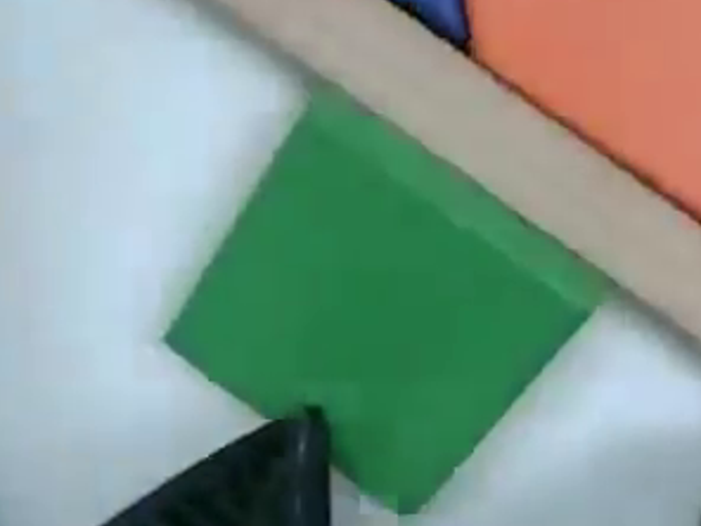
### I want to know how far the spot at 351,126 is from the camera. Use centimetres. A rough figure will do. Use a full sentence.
In this image, the depth of the spot at 351,126 is roughly 12 centimeters.

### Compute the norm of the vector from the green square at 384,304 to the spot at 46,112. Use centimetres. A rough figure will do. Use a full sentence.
Going straight from the green square at 384,304 to the spot at 46,112 covers 5 centimeters.

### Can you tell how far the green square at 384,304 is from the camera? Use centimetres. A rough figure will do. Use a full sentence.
Judging by eye, the green square at 384,304 is 12 centimeters from the camera.

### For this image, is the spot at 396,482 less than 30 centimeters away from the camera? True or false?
True

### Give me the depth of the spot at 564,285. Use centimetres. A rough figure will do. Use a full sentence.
The z-distance from the camera to the spot at 564,285 is 12 centimeters.

